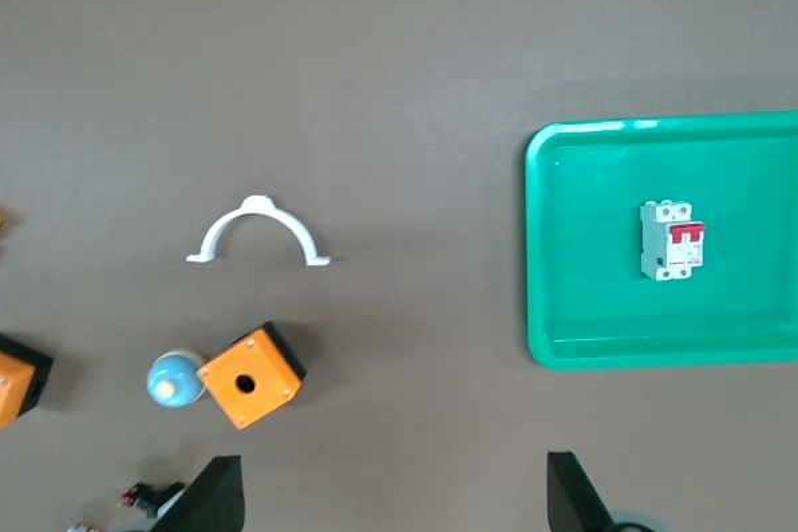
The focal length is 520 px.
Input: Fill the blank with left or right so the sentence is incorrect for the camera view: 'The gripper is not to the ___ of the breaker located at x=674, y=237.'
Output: Left.
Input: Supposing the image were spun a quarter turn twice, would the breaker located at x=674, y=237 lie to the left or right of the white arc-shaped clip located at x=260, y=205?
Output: Left.
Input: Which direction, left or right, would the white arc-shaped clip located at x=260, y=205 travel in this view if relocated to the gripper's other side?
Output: Right.
